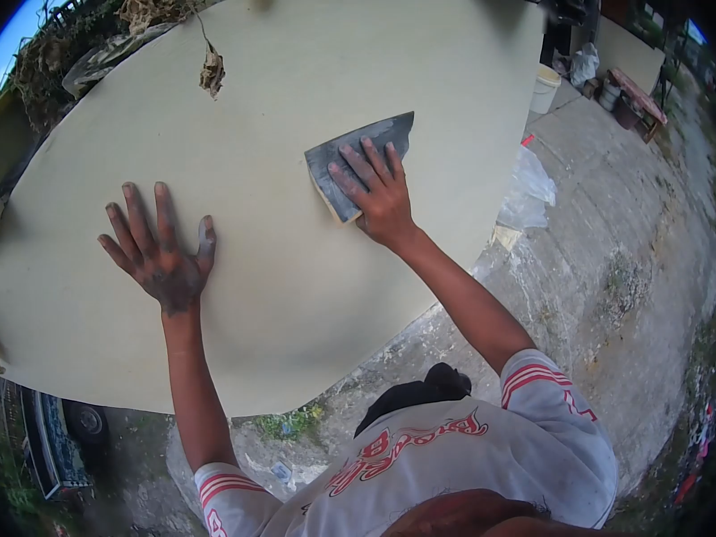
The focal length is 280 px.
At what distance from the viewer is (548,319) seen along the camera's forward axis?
122.5 centimetres

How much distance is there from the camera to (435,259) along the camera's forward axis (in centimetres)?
39.8

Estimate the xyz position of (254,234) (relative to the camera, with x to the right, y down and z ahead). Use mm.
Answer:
(-133, -44, 336)

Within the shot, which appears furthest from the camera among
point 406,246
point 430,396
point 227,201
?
point 430,396

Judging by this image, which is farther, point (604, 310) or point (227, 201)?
point (604, 310)

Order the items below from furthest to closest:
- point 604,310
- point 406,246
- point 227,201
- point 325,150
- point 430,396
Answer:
point 604,310 > point 430,396 > point 406,246 > point 325,150 > point 227,201

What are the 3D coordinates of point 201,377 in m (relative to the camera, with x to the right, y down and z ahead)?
(-0.217, 0.151, 0.317)

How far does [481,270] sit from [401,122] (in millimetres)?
1126

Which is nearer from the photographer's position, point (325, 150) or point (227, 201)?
point (227, 201)

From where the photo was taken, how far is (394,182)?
361mm

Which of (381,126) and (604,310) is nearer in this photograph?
(381,126)

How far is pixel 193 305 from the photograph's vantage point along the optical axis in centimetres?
30.5

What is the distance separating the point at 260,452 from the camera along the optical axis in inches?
59.92

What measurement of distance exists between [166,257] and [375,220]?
266 mm

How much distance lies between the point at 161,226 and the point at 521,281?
4.913 feet

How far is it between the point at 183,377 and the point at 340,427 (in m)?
1.385

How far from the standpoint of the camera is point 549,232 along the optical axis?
4.333 feet

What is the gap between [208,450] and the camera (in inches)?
11.29

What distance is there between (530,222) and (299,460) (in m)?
1.957

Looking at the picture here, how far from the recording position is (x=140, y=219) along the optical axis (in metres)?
0.205

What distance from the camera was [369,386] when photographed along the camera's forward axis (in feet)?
4.659

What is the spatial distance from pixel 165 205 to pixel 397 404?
54.4cm

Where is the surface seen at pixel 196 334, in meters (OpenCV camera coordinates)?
(-0.215, 0.088, 0.315)
